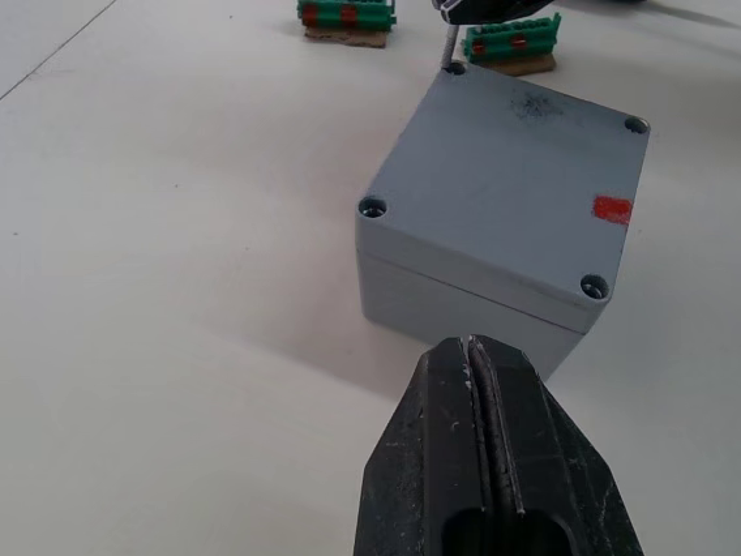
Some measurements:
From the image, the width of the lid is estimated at 7 cm.
